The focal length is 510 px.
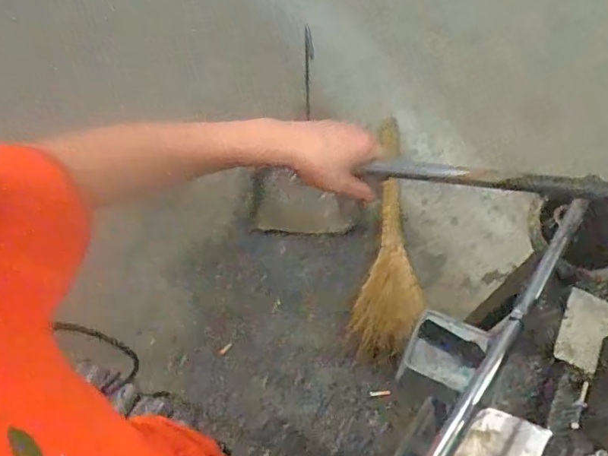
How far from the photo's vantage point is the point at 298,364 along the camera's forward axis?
1406 mm

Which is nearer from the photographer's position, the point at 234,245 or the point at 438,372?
the point at 438,372

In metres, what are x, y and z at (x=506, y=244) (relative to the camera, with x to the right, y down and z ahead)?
(0.612, 0.049, 1.557)

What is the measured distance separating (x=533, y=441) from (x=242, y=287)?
3.335 ft

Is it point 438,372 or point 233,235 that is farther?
point 233,235

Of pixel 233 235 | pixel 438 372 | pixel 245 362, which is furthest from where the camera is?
pixel 233 235

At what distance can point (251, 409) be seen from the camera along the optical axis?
1.35 m

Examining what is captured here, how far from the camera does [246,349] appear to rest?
1422 mm

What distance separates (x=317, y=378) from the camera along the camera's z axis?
138.7cm

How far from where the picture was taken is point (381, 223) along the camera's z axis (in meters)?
1.50

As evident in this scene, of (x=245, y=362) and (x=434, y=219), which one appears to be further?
(x=434, y=219)

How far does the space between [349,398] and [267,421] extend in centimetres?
22.4

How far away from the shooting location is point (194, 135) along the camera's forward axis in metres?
0.46

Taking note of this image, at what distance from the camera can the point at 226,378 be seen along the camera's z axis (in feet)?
4.52

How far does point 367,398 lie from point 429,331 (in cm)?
72.9

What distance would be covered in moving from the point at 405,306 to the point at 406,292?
4.1cm

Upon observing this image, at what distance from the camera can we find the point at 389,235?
149.3cm

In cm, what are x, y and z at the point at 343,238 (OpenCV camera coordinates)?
(11.6, 3.0, 152.0)

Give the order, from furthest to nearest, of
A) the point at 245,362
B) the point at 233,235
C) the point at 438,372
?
the point at 233,235 > the point at 245,362 > the point at 438,372

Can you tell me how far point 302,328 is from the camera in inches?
57.05

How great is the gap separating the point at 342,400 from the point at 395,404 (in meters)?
0.14

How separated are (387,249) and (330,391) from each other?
427 mm

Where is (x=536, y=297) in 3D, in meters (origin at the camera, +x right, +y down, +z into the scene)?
(0.233, 0.070, 0.517)
